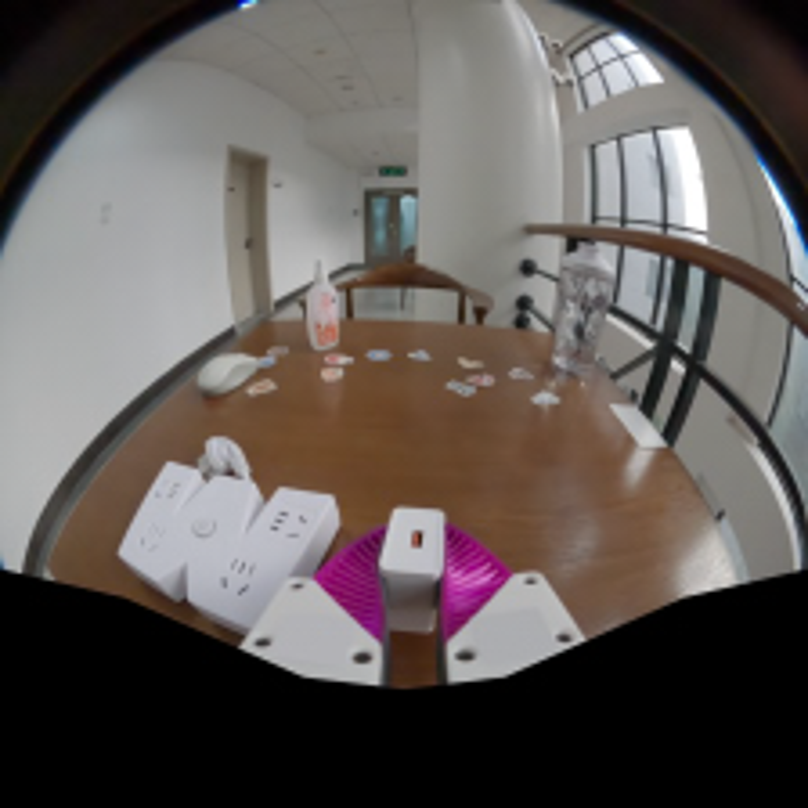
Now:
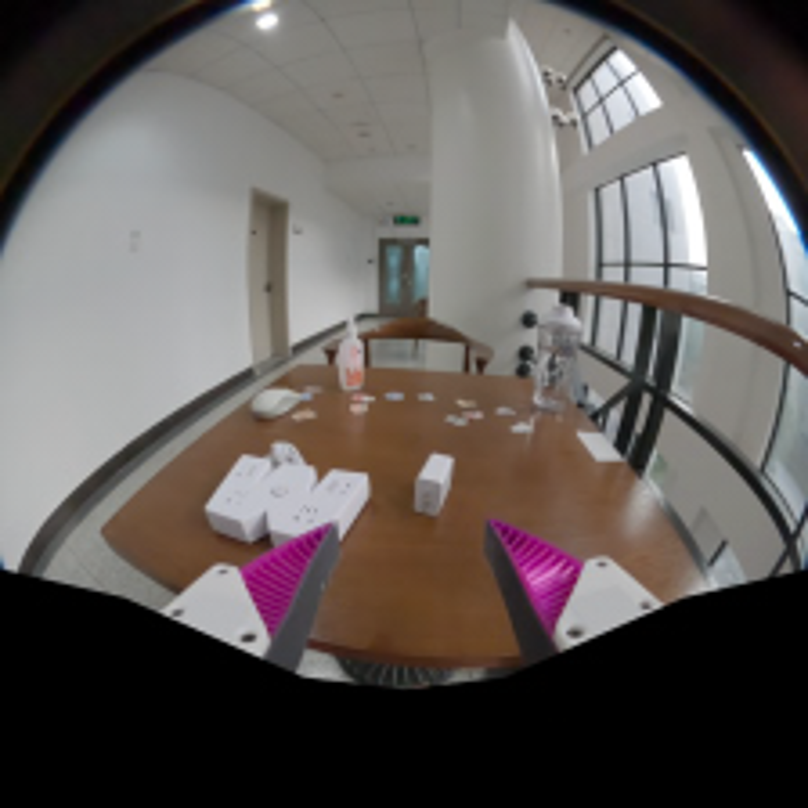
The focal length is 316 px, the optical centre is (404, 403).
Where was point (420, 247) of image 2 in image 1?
[407, 196]
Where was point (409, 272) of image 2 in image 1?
[395, 222]
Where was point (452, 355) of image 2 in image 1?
[446, 304]
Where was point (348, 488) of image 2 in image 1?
[302, 526]
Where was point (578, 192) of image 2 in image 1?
[574, 147]
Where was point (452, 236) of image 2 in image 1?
[443, 178]
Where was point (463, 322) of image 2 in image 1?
[456, 268]
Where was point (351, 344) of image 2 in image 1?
[322, 292]
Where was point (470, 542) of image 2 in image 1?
hidden
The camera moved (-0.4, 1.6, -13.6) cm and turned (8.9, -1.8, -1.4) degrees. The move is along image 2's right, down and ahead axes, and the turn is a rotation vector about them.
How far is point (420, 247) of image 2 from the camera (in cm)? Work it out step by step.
Same point in image 1: (407, 196)
Lens distortion: too large to triangulate
Estimated depth ≈ 685.9 cm
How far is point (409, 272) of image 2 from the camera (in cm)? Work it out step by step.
Same point in image 1: (395, 222)
Lens distortion: too large to triangulate
Estimated depth ≈ 710.1 cm
